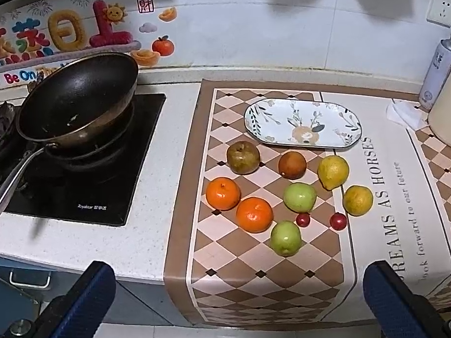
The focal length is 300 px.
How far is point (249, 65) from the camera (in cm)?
79.6
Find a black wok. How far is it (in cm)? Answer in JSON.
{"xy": [80, 98], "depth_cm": 68.0}
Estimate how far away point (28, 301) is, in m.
0.993
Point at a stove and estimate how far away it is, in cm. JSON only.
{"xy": [56, 185], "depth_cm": 60.0}
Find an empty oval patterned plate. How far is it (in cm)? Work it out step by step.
Location: (302, 124)
Endpoints: (243, 118), (361, 128)
Span in pixels = √((361 - 243)² + (128 - 118)²) = 118 px
Real span ≈ 28.3 cm
Depth = focal length × real span / span in pixels = 300 × 28.3 / 118 = 71.9 cm
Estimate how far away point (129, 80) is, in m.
0.631
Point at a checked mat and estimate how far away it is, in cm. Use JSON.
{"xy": [265, 278], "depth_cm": 48.3}
